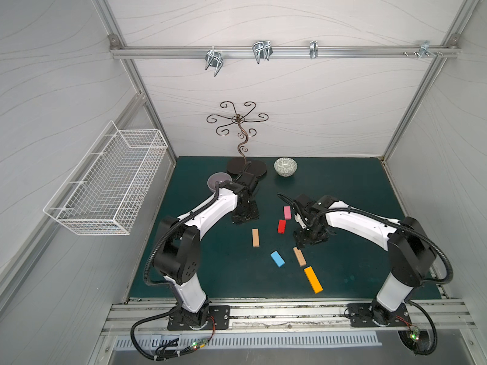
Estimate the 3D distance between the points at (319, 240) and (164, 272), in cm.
49.0
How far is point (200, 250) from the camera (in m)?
0.497
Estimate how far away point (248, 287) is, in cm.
81.1
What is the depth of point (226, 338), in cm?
71.6
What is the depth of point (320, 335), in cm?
72.2
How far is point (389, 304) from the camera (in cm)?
62.2
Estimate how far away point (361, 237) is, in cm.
56.2
